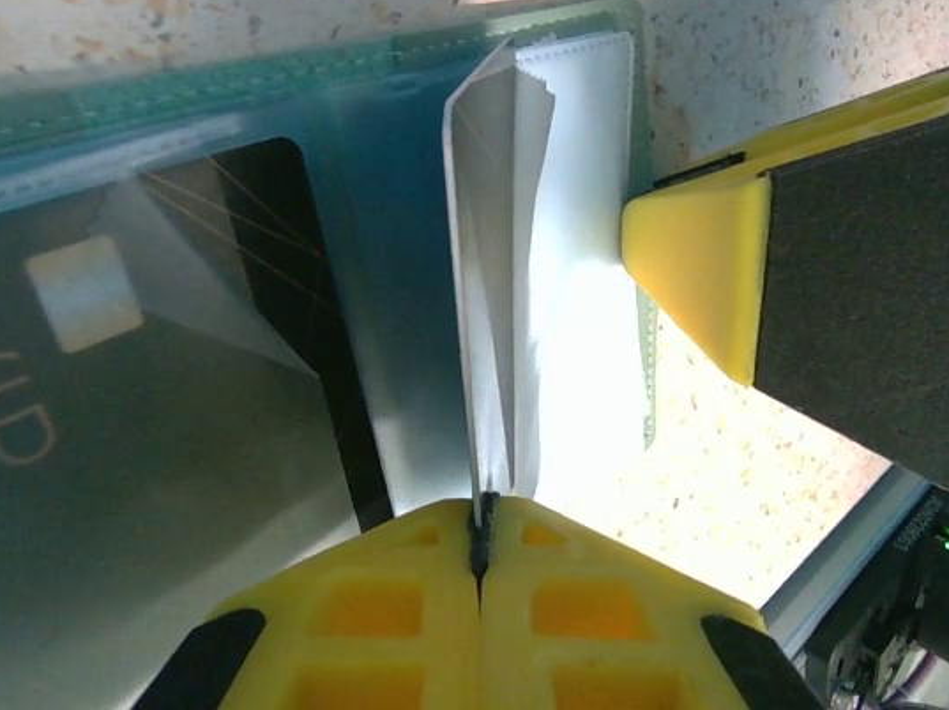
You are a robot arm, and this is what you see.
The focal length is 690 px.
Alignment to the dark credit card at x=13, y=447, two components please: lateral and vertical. 2.3 in to the left, 0.7 in up.
